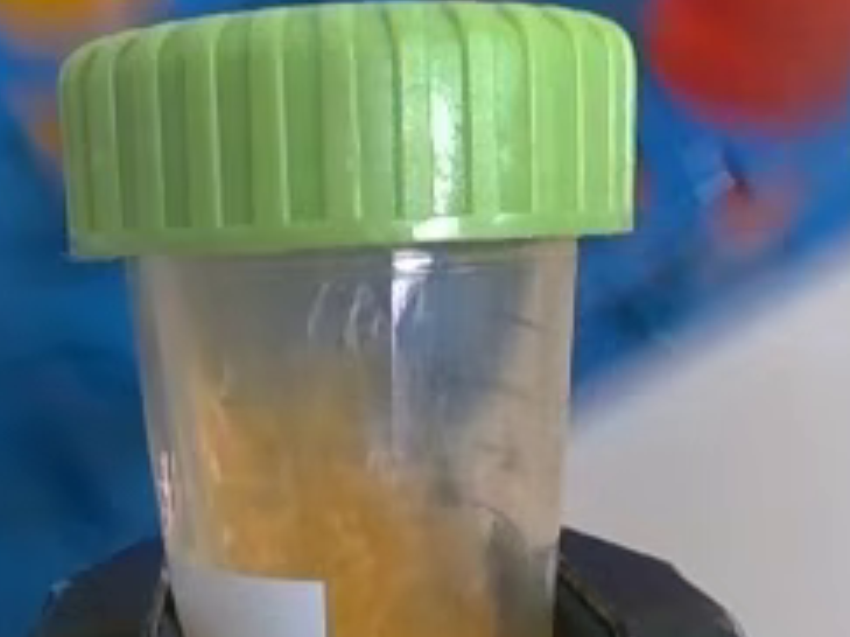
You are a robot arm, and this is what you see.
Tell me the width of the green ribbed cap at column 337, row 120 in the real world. Approx. 12 mm.
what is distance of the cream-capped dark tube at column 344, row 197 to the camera Approx. 73 mm.
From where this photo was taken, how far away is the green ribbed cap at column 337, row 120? Approx. 72 mm.
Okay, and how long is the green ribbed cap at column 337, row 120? Approx. 33 mm.
